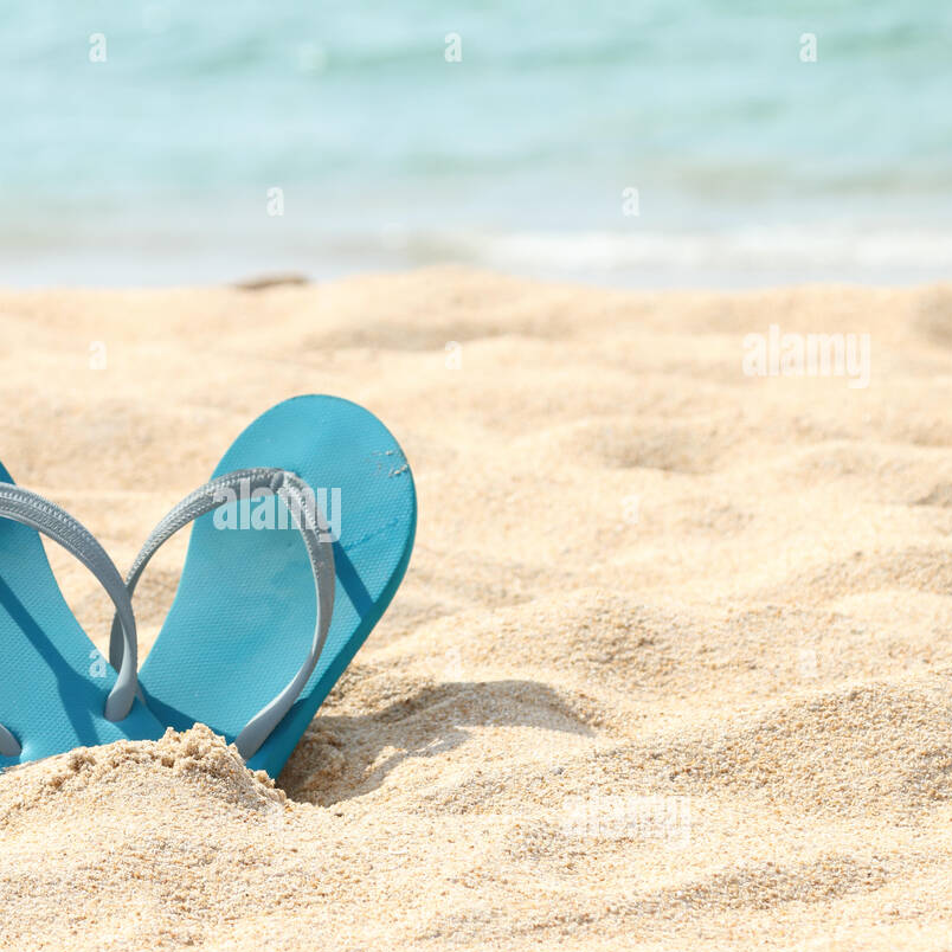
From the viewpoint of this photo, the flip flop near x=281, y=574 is 104 centimeters away.
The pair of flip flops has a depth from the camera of 103 centimeters.
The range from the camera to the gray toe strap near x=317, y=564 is 96 centimeters.
